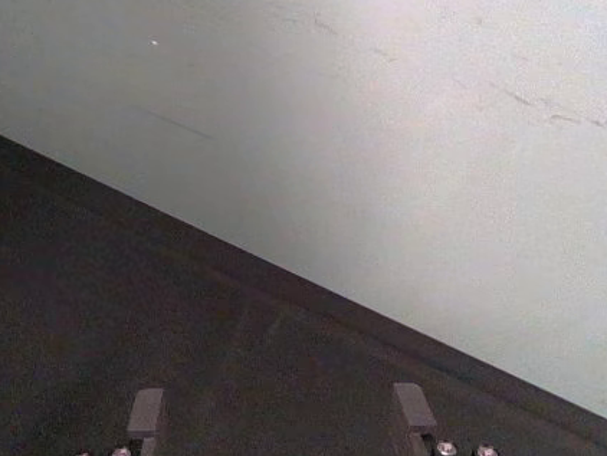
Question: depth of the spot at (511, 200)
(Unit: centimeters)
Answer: 66.7

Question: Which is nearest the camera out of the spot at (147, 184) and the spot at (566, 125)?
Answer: spot at (566, 125)

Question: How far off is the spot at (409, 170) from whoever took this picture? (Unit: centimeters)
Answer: 67.7

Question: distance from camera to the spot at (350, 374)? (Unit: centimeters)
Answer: 35.4

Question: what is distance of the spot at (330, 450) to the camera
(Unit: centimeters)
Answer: 30.3

